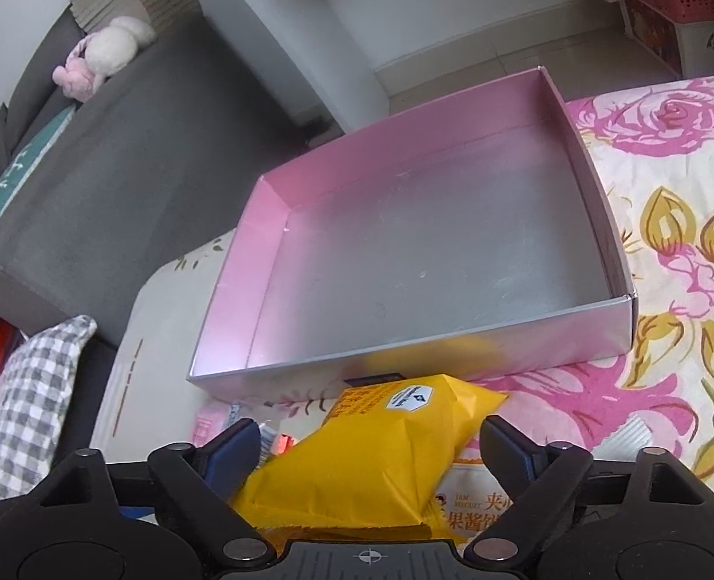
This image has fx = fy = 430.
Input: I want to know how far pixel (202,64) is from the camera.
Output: 32in
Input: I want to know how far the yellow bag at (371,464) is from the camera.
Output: 4in
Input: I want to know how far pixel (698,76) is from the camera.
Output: 22in
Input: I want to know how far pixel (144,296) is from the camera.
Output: 19in
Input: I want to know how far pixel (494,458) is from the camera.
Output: 4in
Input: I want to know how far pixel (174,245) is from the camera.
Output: 26in
